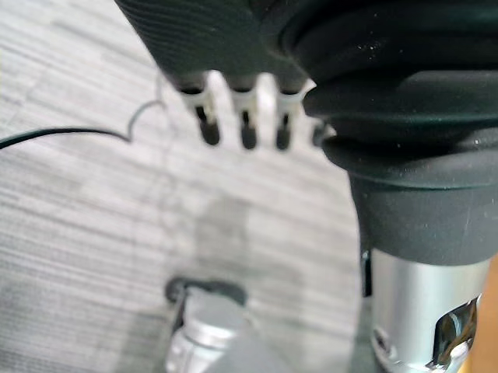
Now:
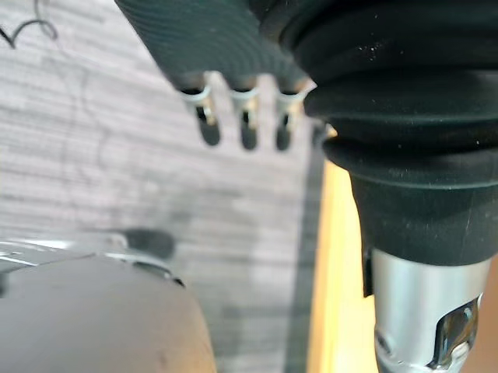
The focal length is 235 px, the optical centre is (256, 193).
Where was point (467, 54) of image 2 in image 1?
on the gripper
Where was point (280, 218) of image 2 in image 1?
[340, 292]
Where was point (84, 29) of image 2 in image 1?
hidden
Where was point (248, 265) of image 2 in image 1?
[304, 336]
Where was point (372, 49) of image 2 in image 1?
on the gripper
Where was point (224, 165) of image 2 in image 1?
[295, 232]
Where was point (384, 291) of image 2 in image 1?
on the gripper
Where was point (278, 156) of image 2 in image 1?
[345, 228]
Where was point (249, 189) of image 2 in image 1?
[314, 258]
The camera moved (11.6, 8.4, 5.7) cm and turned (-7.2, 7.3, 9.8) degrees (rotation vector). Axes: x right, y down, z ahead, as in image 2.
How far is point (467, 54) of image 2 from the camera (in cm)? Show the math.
Same point in image 1: it moves with the camera, so can't triangulate
Depth ≈ 4.6 cm
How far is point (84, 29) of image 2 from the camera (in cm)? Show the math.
Same point in image 1: hidden, so can't triangulate
Depth ≈ 52.7 cm
